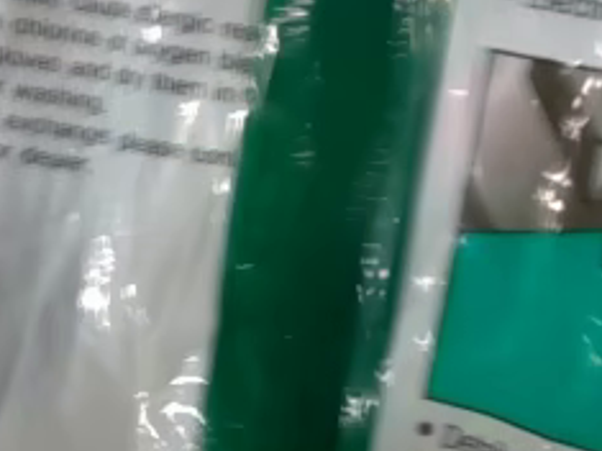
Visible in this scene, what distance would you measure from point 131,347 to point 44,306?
0.011 metres

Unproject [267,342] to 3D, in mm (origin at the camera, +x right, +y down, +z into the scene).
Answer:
(-3, 13, 93)

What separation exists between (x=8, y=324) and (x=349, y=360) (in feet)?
0.127

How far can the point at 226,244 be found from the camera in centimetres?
9.4

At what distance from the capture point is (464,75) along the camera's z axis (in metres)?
0.083

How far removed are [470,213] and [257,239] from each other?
0.078ft

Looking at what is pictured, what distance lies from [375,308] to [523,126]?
2.4 cm

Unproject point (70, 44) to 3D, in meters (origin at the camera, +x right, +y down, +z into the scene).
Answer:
(-0.024, -0.020, 0.097)

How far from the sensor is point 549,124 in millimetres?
80

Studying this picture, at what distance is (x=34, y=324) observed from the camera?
10.0 centimetres

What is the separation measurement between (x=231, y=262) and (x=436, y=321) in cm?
2.4

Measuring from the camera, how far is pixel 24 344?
0.100m

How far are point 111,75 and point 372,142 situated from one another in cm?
2.9

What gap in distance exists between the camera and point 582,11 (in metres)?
0.078

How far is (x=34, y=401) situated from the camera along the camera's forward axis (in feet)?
0.328

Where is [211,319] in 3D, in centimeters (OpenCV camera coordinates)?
(-0.9, 1.0, 9.4)

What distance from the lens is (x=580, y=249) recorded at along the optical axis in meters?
0.078

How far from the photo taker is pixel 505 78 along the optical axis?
0.266 ft
